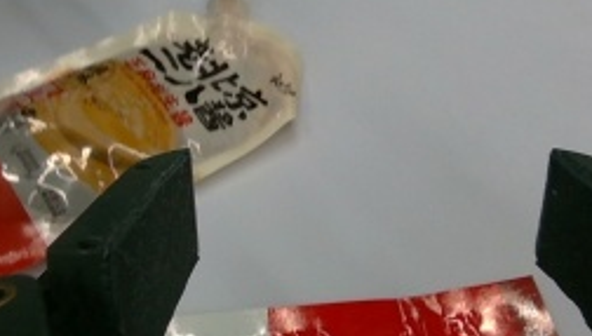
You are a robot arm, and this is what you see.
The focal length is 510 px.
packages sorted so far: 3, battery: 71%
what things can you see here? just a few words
a spouted sauce packet, a red and white shiny package, gripper fingers
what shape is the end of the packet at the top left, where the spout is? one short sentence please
it tapers in with slanted, angled corners toward the spout.
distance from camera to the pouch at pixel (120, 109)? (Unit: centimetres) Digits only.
20.9
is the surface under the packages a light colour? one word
yes
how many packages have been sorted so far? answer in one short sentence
3 packages have been sorted so far.
